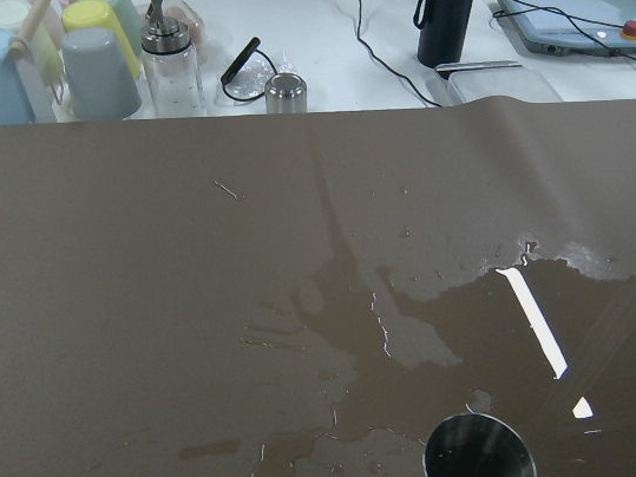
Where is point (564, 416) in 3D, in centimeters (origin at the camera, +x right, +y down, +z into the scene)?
(16.6, 12.0, 36.2)

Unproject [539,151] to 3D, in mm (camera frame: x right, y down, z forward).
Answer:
(229, -90, 560)

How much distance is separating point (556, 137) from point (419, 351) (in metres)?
0.319

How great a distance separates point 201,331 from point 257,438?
0.310 feet

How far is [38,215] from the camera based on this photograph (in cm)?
48.6

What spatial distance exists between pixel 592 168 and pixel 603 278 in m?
0.148

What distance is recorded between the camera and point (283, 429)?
355 millimetres

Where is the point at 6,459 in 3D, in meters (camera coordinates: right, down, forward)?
(-0.190, 0.135, 0.340)

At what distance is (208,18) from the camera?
3.222 ft

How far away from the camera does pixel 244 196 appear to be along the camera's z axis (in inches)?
19.98

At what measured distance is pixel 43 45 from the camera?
63.6 centimetres

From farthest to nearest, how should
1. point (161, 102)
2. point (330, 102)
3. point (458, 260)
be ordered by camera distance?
point (330, 102) > point (161, 102) > point (458, 260)

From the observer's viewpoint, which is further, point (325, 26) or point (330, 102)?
point (325, 26)

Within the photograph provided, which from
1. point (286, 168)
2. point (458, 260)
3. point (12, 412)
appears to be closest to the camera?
point (12, 412)

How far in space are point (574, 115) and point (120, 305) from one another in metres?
0.512

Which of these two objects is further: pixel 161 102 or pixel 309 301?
pixel 161 102

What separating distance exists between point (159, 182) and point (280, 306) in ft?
0.609

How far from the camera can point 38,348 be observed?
1.295 feet

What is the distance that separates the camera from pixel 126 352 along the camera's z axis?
15.47 inches

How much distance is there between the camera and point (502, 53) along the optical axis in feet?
3.008

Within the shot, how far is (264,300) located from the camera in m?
0.426

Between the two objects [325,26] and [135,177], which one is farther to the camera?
[325,26]

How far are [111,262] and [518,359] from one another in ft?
1.067
